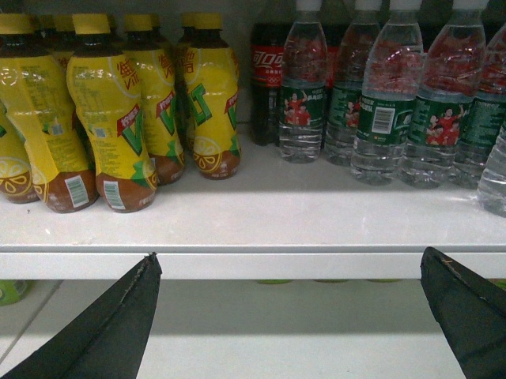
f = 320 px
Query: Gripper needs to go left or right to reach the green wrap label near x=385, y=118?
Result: right
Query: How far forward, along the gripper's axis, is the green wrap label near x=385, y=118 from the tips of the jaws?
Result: 30.3 cm
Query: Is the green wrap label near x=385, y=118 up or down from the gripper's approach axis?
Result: down
